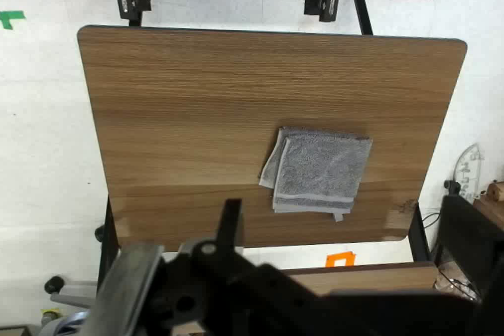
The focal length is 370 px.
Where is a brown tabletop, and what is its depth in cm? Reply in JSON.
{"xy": [178, 115], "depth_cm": 63.3}
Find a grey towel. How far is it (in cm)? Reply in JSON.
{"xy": [321, 166], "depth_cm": 72.1}
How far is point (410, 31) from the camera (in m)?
1.270
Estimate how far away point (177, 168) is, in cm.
68.8
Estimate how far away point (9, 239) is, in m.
1.454
